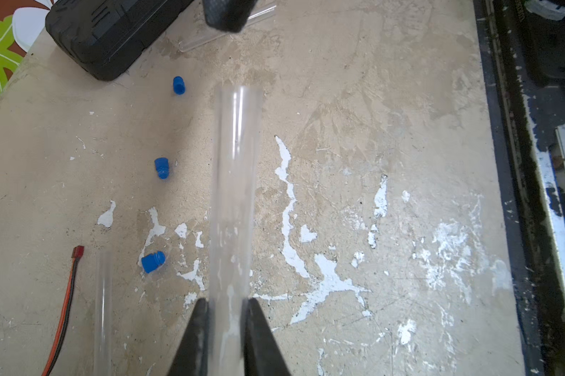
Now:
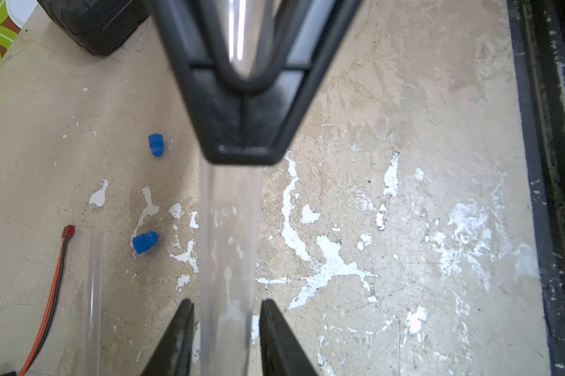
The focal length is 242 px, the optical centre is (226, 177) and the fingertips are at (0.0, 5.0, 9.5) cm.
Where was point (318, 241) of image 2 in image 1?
[316, 259]
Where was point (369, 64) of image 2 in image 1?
[358, 93]
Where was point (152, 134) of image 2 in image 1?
[158, 157]
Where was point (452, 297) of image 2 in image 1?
[438, 310]
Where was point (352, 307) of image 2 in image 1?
[349, 321]
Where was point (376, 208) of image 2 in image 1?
[368, 227]
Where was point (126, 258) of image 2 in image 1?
[134, 277]
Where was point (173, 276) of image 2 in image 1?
[180, 294]
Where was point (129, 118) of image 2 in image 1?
[135, 141]
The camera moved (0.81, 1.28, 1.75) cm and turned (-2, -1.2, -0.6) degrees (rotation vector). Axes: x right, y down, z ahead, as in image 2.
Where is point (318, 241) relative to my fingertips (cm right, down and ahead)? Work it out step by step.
Match in image 1: (316, 259)
Lens distortion: small, but non-square pixels can throw off triangulation
Estimated depth ≈ 20.4 cm
Right of the camera ≈ 7.8 cm
Down from the camera ≈ 5.1 cm
Offset = (right, down, depth) - fingertips = (7.8, 5.1, 20.4) - (0.0, 5.0, 9.5) = (7.8, 0.1, 10.9) cm
Between the fingers? no
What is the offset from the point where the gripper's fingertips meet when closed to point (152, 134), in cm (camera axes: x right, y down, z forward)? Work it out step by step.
Match in image 1: (158, 157)
Lens distortion: small, but non-square pixels can throw off triangulation
Estimated depth ≈ 26.7 cm
Right of the camera ≈ -8.2 cm
Down from the camera ≈ -4.4 cm
Offset = (right, down, depth) - fingertips = (-8.2, -4.4, 26.7) - (0.0, 5.0, 9.5) = (-8.2, -9.4, 17.2) cm
Between the fingers? no
